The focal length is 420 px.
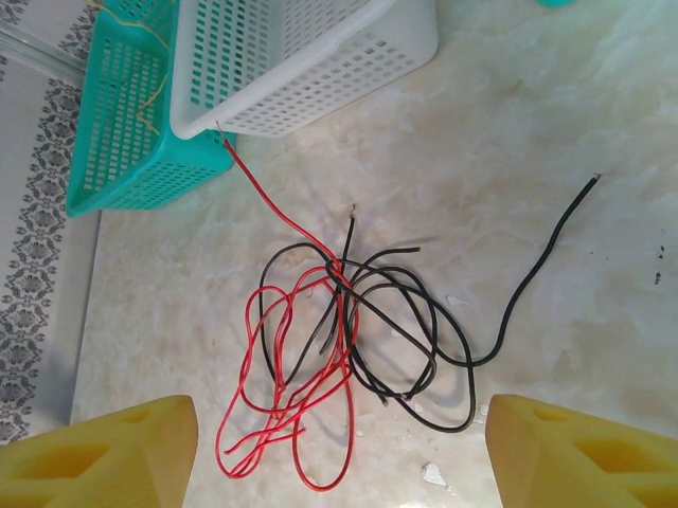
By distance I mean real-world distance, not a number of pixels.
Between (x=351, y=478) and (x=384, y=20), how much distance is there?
1.043 feet

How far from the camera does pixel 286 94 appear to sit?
333 mm

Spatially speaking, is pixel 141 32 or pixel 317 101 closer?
pixel 317 101

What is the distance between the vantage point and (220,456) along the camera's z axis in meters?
0.410

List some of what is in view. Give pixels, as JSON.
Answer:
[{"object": "thin yellow cable", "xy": [159, 91]}]

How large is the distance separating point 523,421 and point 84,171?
63.4cm

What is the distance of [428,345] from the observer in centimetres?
29.3

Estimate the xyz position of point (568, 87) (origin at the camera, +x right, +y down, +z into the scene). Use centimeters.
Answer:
(14.6, -11.0, 26.4)

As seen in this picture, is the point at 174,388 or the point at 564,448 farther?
the point at 174,388

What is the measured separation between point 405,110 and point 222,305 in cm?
27.6

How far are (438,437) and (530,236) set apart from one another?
14.4 cm

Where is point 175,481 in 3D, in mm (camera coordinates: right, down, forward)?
(-33, 45, 83)

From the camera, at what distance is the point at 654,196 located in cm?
22.4

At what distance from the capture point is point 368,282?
33.5cm

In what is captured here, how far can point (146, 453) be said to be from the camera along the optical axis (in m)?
0.071

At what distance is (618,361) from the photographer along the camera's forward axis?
8.67 inches

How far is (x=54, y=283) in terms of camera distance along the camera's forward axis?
0.742m

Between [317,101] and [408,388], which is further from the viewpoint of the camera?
[317,101]
